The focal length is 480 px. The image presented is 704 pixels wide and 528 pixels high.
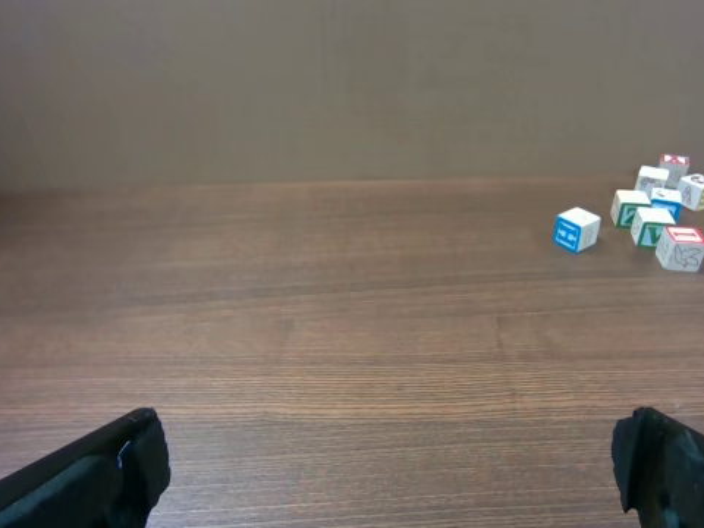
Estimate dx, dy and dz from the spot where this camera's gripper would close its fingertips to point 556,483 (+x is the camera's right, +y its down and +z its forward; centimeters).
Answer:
(10.6, 8.9, 16.1)

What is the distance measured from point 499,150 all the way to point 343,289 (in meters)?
0.308

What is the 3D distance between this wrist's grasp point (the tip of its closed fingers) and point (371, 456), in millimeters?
206

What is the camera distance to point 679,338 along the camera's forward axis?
0.338 metres

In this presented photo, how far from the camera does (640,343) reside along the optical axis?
0.338 metres

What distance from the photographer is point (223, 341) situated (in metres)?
0.384

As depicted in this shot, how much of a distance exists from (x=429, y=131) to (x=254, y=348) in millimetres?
360

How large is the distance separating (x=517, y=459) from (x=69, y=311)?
0.385 m

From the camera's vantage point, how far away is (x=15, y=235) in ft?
1.862

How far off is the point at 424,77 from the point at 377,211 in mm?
170

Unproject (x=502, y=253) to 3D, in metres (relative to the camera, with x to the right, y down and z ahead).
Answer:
(0.149, -0.011, 0.458)

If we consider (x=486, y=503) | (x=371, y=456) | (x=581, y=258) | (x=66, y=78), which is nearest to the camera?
(x=486, y=503)

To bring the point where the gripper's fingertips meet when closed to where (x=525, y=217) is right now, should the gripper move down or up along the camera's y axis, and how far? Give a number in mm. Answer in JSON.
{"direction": "up", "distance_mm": 86}

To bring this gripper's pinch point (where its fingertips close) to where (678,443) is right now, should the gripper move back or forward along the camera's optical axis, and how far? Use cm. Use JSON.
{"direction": "back", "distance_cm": 2.0}

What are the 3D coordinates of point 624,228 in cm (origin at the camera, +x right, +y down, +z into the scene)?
(28.9, -3.8, 47.9)

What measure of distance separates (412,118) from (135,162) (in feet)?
1.206

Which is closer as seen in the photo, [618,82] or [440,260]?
[440,260]

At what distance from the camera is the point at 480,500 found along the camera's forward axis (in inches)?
9.95

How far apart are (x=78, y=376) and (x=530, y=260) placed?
388mm

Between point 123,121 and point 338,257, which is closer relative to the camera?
point 338,257

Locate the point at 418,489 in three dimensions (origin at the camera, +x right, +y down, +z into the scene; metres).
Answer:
(0.038, 0.126, 0.262)

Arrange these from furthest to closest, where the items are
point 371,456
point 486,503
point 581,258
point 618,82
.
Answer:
point 618,82, point 581,258, point 371,456, point 486,503

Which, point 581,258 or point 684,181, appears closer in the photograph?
point 581,258

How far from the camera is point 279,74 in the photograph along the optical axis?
0.572 m

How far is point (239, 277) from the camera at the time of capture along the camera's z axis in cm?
45.8

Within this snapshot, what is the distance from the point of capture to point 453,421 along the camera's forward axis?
29.8 cm

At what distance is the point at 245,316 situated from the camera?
409mm
